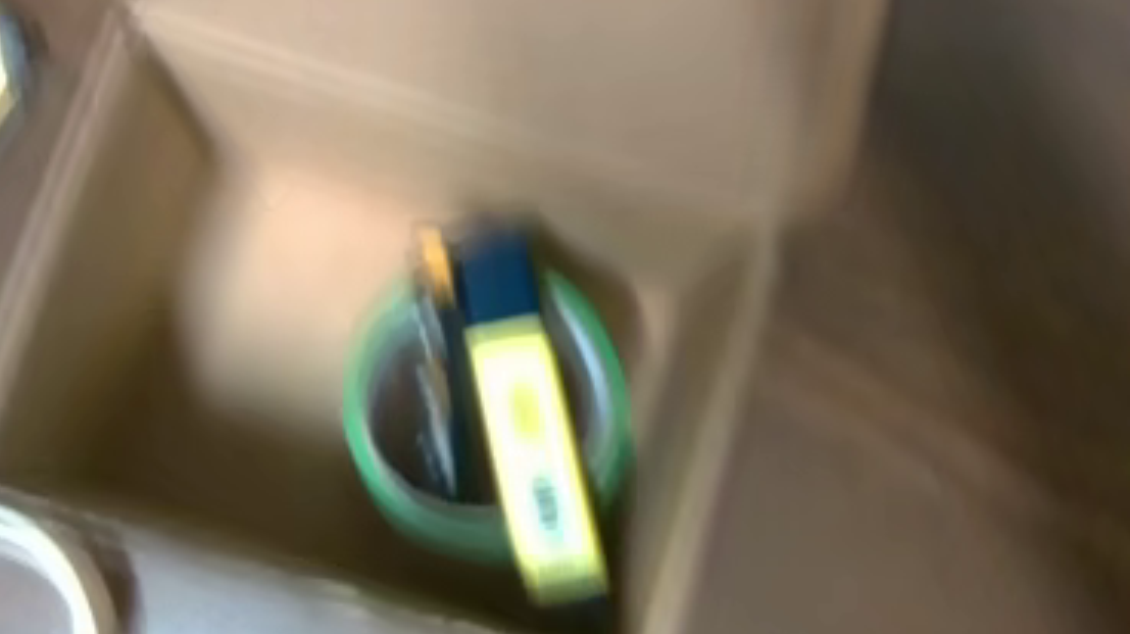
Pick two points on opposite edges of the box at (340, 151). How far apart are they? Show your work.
Actual size ≈ 20.0 cm
Edge pixels: (84, 89), (777, 258)
Size in pixels = √((777 − 84)² + (258 − 89)²) = 713 px
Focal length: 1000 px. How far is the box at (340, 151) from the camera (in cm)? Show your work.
Depth = focal length × actual size / size in pixels = 1000 × 20.0 / 713 = 28.1 cm
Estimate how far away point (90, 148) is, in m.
0.276
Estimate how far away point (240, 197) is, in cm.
36.5
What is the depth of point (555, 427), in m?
0.299
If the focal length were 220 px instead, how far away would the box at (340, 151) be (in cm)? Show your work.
Depth = focal length × actual size / size in pixels = 220 × 20.0 / 713 = 6.2 cm
